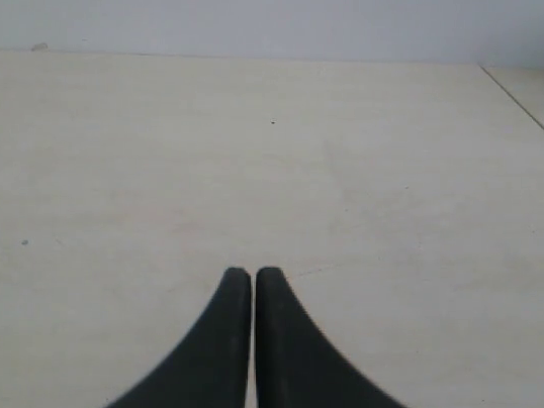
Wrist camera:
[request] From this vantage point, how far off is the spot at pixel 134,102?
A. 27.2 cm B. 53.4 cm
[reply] B. 53.4 cm
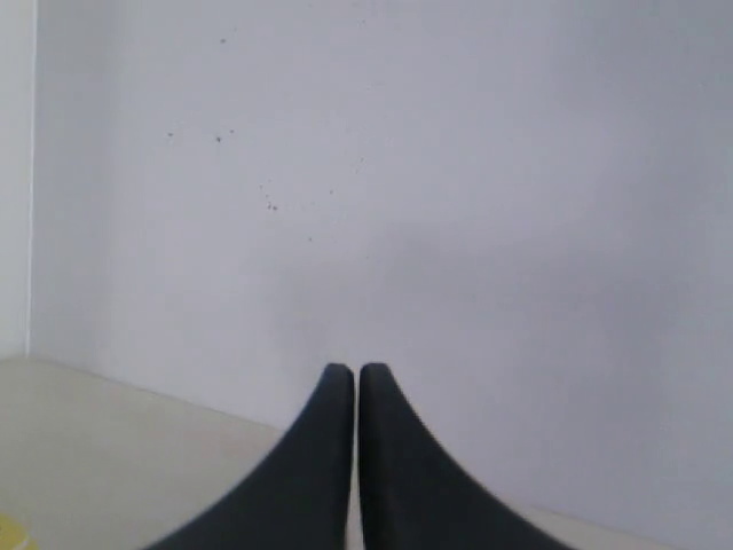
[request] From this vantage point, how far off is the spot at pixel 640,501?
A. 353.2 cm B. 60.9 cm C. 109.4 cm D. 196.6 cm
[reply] B. 60.9 cm
